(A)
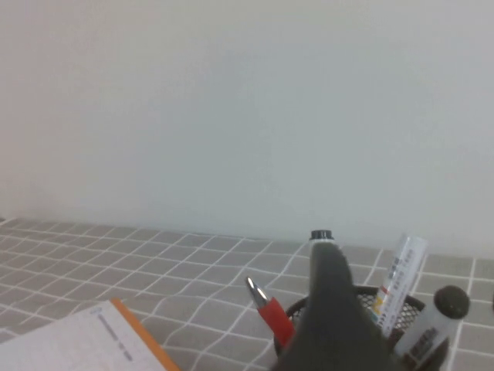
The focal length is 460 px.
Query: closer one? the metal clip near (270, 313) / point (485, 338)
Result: the metal clip near (270, 313)
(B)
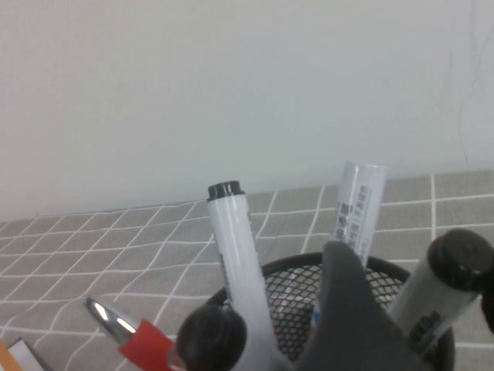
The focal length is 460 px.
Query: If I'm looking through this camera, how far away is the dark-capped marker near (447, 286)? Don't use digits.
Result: one hundred eleven millimetres
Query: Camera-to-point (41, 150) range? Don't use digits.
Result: five hundred seventy-five millimetres
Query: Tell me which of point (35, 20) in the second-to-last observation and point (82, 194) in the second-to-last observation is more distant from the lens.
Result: point (82, 194) in the second-to-last observation
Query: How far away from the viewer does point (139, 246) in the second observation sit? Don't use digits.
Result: four hundred sixty-eight millimetres
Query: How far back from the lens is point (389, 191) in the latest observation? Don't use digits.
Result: four hundred thirty-nine millimetres
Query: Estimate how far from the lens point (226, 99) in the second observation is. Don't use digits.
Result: four hundred sixty-five millimetres
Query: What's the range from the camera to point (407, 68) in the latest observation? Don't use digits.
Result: three hundred ninety-eight millimetres
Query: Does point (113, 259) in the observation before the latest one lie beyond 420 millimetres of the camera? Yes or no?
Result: yes
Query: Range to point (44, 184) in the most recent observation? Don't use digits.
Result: six hundred five millimetres
